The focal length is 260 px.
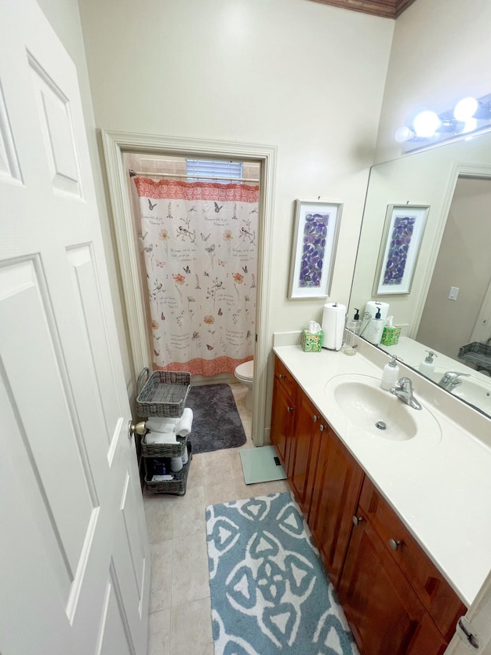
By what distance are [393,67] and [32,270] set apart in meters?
1.88

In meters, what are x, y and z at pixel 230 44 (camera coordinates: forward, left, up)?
(1.21, 0.07, 1.32)

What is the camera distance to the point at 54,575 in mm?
389

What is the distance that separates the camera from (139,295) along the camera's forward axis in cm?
149

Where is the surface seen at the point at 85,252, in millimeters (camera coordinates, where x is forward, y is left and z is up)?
(661, 403, 188)

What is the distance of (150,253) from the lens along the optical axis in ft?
6.90

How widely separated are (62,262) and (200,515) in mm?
1580

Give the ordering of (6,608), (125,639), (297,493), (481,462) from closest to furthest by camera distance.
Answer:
(6,608), (125,639), (481,462), (297,493)

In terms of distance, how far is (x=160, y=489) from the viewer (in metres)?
1.60

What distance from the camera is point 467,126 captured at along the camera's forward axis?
1.02m

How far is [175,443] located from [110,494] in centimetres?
85

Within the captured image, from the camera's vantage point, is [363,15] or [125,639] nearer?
[125,639]

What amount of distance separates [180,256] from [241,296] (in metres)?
0.65

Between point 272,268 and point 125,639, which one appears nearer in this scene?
point 125,639

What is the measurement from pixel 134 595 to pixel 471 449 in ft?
4.18

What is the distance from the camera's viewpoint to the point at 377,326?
1.52 m

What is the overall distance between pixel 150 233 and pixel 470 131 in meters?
1.94

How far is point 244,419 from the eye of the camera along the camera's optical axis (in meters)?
2.30

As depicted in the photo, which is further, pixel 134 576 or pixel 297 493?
pixel 297 493

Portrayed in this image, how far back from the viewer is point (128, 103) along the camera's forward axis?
3.89 feet

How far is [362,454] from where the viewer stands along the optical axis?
92 centimetres

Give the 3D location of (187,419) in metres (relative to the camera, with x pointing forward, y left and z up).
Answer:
(1.61, 0.35, -0.56)

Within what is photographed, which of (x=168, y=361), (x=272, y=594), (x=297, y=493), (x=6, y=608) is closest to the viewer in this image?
(x=6, y=608)
